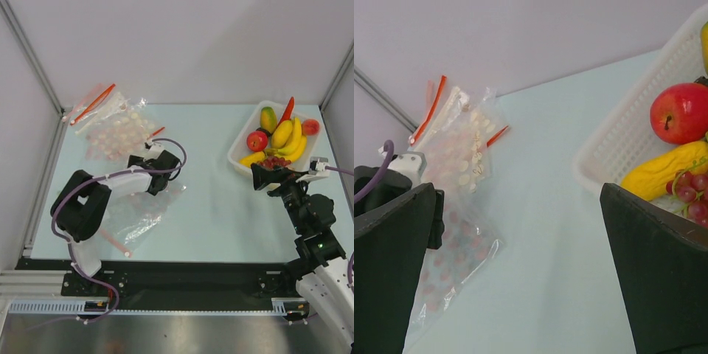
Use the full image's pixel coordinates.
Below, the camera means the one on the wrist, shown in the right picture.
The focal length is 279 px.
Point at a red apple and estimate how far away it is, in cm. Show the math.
Position in the image: (684, 112)
Opposite edges: (677, 83), (691, 141)
Apparent size = √((691 − 677)² + (141 − 83)²) = 60 px
Physical size ≈ 7.2 cm
Distance from the camera = focal length × physical size ÷ apparent size = 279 × 7.2 ÷ 60 = 33.5 cm
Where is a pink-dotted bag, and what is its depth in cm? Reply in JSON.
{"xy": [451, 258], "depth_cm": 53.0}
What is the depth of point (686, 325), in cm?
7.4
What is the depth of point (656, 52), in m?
0.530
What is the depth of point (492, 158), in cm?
68.0
